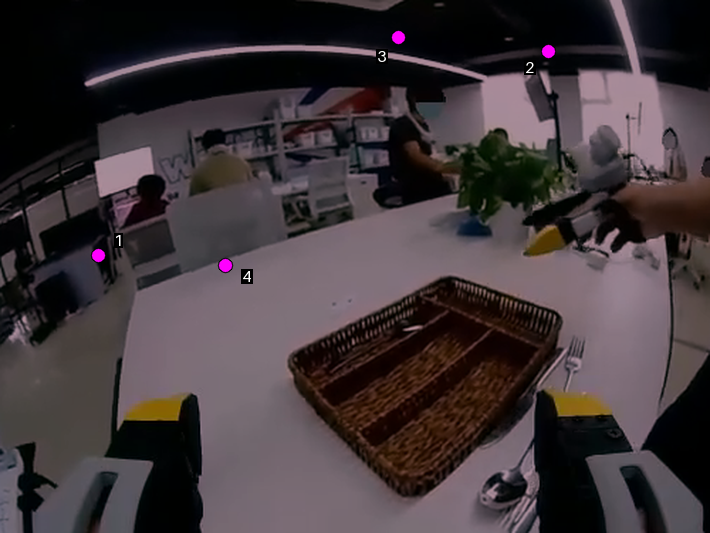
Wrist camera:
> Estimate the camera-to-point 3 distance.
about 3.60 m
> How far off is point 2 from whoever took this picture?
about 3.02 m
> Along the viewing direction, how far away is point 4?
about 0.97 m
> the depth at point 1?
about 3.06 m
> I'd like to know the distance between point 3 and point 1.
about 5.45 m
